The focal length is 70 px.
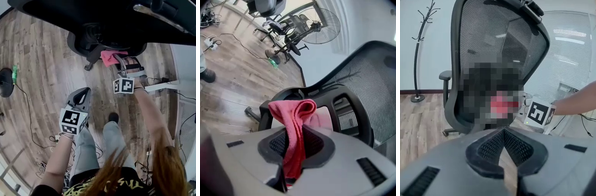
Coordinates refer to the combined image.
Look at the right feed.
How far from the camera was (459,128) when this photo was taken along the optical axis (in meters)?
0.308

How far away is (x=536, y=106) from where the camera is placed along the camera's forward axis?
0.587 ft

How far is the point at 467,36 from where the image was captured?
172mm

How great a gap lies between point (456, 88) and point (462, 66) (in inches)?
3.90

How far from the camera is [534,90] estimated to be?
3.791 feet

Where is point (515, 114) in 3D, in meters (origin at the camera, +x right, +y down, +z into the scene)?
(0.072, 0.069, 0.268)

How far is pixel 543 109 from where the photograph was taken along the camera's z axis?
0.160 metres

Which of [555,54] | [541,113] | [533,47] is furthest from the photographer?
[555,54]

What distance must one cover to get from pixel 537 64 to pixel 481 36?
1.174ft

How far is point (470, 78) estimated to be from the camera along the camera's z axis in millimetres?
286

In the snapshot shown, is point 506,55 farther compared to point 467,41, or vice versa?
point 506,55

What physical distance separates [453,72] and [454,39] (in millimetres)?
128

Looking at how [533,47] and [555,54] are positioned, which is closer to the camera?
[533,47]

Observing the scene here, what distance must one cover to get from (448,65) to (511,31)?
1479 mm

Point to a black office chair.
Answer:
[501,43]

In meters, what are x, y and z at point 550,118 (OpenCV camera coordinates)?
(0.146, 0.062, 0.162)

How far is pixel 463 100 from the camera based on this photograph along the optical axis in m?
0.328

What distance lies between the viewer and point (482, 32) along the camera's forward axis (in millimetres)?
179
